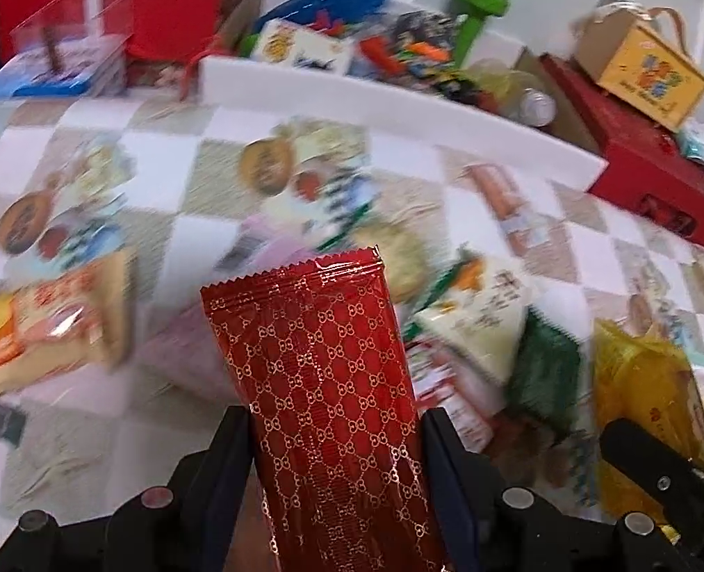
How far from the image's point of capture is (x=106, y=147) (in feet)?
0.846

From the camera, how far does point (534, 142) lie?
369mm

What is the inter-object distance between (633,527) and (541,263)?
0.898 ft

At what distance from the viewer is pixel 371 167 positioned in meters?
0.308

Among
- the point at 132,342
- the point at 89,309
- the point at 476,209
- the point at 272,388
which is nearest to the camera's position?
the point at 272,388

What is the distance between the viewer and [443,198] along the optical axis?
1.026 ft

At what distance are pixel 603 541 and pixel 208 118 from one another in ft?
1.083

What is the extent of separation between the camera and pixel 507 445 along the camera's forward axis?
0.222 metres

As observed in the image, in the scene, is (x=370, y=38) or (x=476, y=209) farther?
(x=370, y=38)

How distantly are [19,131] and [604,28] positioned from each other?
0.725m

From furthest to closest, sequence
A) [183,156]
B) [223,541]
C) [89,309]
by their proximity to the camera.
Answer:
1. [183,156]
2. [89,309]
3. [223,541]

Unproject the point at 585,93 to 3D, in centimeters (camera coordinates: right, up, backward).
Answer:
(32.8, 27.2, -49.0)

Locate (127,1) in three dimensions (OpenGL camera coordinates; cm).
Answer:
(-23.2, 30.9, -33.3)

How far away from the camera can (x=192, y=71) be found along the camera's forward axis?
1.055 ft

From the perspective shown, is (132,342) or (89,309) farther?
(132,342)

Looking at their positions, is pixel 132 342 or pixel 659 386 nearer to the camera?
pixel 659 386

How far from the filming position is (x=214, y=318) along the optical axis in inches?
4.95

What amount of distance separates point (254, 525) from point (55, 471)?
0.100 meters

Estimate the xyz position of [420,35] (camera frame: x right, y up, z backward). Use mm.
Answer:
(93, 331, -491)

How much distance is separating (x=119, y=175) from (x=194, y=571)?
0.263m

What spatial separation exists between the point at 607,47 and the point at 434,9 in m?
0.264

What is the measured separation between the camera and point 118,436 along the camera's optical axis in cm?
17.3

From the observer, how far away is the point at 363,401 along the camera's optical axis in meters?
0.118
